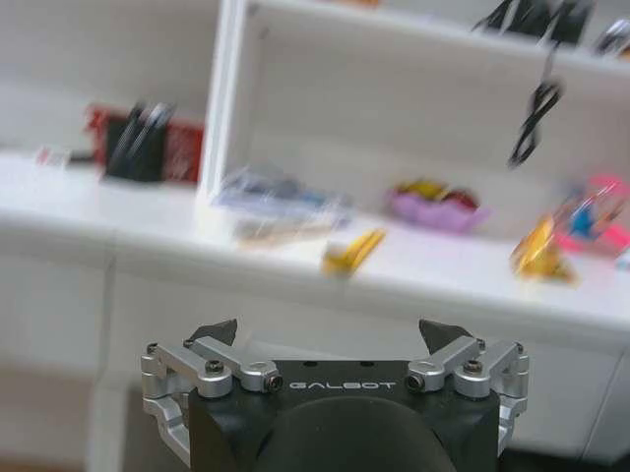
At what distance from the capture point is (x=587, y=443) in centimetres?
43.4

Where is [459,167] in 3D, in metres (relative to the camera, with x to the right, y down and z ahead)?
(0.321, -0.155, 0.831)

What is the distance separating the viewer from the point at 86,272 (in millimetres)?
395

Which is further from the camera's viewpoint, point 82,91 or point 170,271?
point 82,91

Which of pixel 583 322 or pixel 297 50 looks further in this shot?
pixel 297 50

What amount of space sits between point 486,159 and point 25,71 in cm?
98.7

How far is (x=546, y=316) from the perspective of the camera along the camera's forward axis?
1.326 ft

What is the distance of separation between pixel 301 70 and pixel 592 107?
608 mm

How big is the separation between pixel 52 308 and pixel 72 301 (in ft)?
0.077

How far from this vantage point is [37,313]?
0.402 m

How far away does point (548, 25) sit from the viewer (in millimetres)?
627

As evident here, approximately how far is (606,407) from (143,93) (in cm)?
92.3

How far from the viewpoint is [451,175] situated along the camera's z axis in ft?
2.738

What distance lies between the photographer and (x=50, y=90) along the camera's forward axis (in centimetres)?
80.5

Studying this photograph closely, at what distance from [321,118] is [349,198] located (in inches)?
7.08

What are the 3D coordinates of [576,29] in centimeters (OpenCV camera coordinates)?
(42.8, -33.8, 61.6)

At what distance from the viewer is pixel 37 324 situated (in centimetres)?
40.5

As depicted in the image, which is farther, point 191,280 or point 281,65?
point 281,65

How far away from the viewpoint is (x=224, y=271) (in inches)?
15.75

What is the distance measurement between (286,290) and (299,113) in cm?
51.4

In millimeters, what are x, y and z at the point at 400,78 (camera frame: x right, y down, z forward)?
(184, -331, 787)
